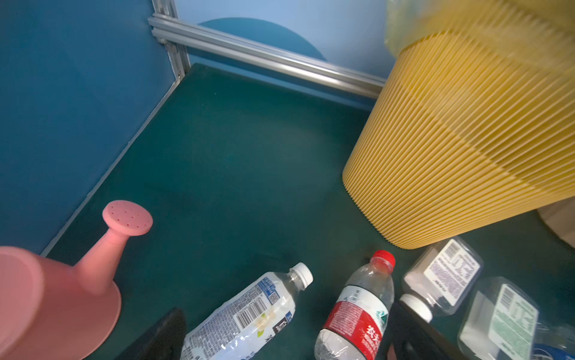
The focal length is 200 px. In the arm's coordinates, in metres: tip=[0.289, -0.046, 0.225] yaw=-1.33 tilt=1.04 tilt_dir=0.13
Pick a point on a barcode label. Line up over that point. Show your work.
Barcode label: at (256, 308)
Where the gripper would land: (256, 327)
Offset right in the image ~ -0.001 m
Offset up in the image ~ 0.018 m
Image right, in the arm's axes = (cos(yaw), sin(yaw)) = (cos(-1.33), sin(-1.33)) = (0.238, -0.971)
Image up, in the arm's axes = (-sin(yaw), cos(yaw)) = (0.971, 0.238)
Move = offset right * image right + offset up * image up = -0.001 * (0.238, -0.971) + 0.018 * (0.971, 0.238) = (0.017, 0.005) m
New position = tip + move = (0.289, -0.046) + (0.017, 0.005) = (0.306, -0.041) m
Distance to move = sqrt(0.017**2 + 0.005**2) = 0.018 m
Lined up before moving (within 0.02 m)? 0.018 < 0.02, so yes
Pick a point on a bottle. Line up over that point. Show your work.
Bottle: at (240, 326)
Where the gripper would land: (256, 327)
Offset right in the image ~ -0.017 m
Offset up in the image ~ 0.001 m
Image right, in the arm's axes = (cos(yaw), sin(yaw)) = (cos(-1.33), sin(-1.33)) = (0.238, -0.971)
Image up, in the arm's axes = (-sin(yaw), cos(yaw)) = (0.971, 0.238)
Move = offset right * image right + offset up * image up = -0.017 * (0.238, -0.971) + 0.001 * (0.971, 0.238) = (-0.003, 0.017) m
New position = tip + move = (0.289, -0.046) + (-0.003, 0.017) = (0.286, -0.029) m
Distance to move = sqrt((-0.003)**2 + 0.017**2) = 0.017 m
Lined up before moving (within 0.02 m)? 0.017 < 0.02, so yes
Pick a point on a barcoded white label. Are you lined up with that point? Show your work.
Barcoded white label: at (454, 266)
Where the gripper would land: (256, 327)
Offset right in the image ~ 0.303 m
Offset up in the image ~ 0.074 m
Image right, in the arm's axes = (cos(yaw), sin(yaw)) = (cos(-1.33), sin(-1.33)) = (0.238, -0.971)
Image up, in the arm's axes = (-sin(yaw), cos(yaw)) = (0.971, 0.238)
Move = offset right * image right + offset up * image up = 0.303 * (0.238, -0.971) + 0.074 * (0.971, 0.238) = (0.144, -0.277) m
New position = tip + move = (0.289, -0.046) + (0.144, -0.277) = (0.433, -0.323) m
Distance to move = sqrt(0.144**2 + (-0.277)**2) = 0.312 m
Lined up (within 0.02 m)? 0.312 >= 0.02, so no
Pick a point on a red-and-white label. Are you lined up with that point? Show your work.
Red-and-white label: at (358, 316)
Where the gripper would land: (256, 327)
Offset right in the image ~ 0.117 m
Offset up in the image ~ 0.008 m
Image right, in the arm's axes = (cos(yaw), sin(yaw)) = (cos(-1.33), sin(-1.33)) = (0.238, -0.971)
Image up, in the arm's axes = (-sin(yaw), cos(yaw)) = (0.971, 0.238)
Move = offset right * image right + offset up * image up = 0.117 * (0.238, -0.971) + 0.008 * (0.971, 0.238) = (0.036, -0.112) m
New position = tip + move = (0.289, -0.046) + (0.036, -0.112) = (0.325, -0.158) m
Distance to move = sqrt(0.036**2 + (-0.112)**2) = 0.118 m
Lined up (within 0.02 m)? 0.118 >= 0.02, so no
